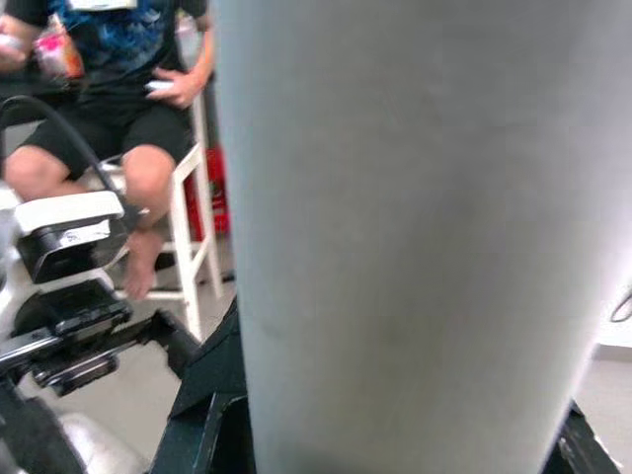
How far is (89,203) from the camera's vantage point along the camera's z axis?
21.5 centimetres

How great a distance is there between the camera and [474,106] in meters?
0.045

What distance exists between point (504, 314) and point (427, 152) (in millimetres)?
23

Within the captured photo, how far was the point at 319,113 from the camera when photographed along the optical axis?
0.154 feet

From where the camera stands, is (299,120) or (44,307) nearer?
(299,120)

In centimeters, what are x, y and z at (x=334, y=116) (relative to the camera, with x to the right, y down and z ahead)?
(0.2, -1.4, 4.7)

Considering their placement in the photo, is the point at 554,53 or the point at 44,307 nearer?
the point at 554,53

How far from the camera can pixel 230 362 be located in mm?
70

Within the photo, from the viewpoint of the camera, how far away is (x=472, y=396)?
55 millimetres

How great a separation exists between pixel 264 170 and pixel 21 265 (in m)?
0.222

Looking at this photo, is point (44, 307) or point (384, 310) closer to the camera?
point (384, 310)

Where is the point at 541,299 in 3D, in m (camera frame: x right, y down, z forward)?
(0.028, 0.008, 0.050)

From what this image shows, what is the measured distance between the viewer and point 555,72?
0.044 meters

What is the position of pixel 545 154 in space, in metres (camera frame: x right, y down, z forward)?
(0.026, -0.009, 0.046)

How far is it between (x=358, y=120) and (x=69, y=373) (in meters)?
0.244

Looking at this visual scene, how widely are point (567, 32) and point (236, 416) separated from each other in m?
0.068

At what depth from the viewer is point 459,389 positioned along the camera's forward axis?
54 mm

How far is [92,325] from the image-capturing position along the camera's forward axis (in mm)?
219

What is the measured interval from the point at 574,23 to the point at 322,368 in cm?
5.1

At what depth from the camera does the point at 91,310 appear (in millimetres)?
218
